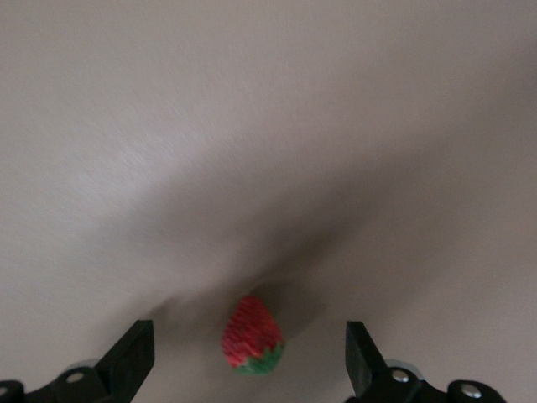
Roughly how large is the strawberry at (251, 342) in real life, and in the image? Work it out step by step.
Real size ≈ 3.2 cm
Edges: (236, 370), (269, 312)
Size in the image = √((269 - 236)² + (370 - 312)²) = 67 px
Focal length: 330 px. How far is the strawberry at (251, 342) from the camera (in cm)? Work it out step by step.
Distance = focal length · real size / size in the image = 330 · 3.2 / 67 = 15.8 cm
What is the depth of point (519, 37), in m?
0.202
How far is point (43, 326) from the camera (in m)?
0.161
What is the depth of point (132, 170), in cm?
16.5
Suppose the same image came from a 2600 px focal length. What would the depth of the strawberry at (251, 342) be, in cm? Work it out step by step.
Distance = focal length · real size / size in the image = 2600 · 3.2 / 67 = 124.2 cm
